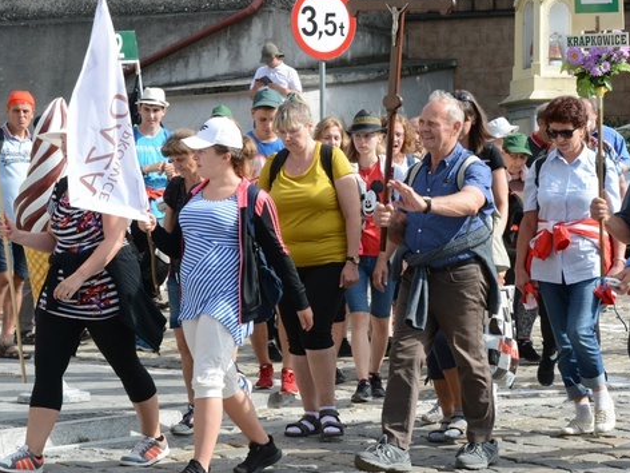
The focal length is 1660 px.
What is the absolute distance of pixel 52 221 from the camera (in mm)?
8157

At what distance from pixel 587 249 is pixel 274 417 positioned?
209cm

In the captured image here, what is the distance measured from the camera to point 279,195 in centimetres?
958

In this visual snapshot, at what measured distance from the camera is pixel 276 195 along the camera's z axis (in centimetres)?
959

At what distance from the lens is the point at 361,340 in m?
10.2

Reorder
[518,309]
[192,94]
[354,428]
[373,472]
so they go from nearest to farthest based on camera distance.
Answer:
1. [373,472]
2. [354,428]
3. [518,309]
4. [192,94]

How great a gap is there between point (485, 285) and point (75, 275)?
6.58 ft

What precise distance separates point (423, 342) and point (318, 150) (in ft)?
6.38

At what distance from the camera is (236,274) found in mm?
7846

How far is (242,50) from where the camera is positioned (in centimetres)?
2339

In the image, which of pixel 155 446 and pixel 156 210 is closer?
pixel 155 446

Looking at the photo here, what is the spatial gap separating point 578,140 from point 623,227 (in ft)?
4.22

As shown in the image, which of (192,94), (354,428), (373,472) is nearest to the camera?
(373,472)

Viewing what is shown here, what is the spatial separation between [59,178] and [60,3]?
1635 cm

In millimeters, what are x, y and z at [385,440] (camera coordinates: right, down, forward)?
(330, 959, 7823)

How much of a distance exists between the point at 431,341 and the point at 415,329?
223mm

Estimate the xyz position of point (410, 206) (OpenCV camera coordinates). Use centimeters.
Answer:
(44, -14, 768)

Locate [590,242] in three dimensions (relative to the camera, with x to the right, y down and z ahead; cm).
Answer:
(152, 3, 911)

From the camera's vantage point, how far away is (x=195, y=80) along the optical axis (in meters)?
23.6

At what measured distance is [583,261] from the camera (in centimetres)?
903

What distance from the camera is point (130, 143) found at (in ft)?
27.1

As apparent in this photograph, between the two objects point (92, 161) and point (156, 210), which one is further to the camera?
point (156, 210)

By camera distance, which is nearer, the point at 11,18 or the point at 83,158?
the point at 83,158
